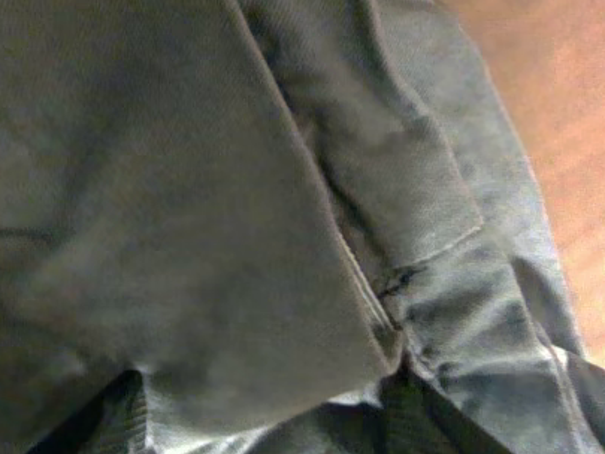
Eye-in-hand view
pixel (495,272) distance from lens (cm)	10.0
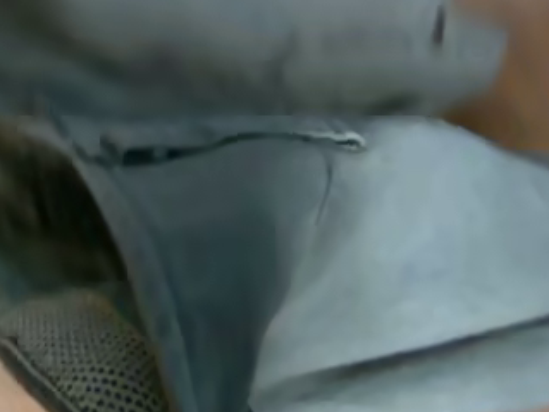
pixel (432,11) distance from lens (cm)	53.5
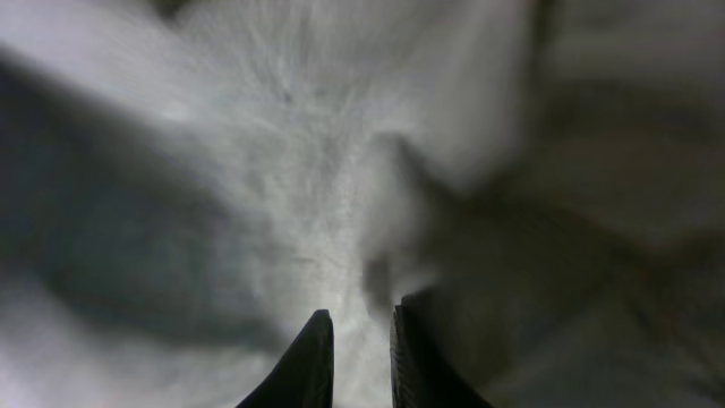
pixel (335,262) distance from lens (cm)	11.3
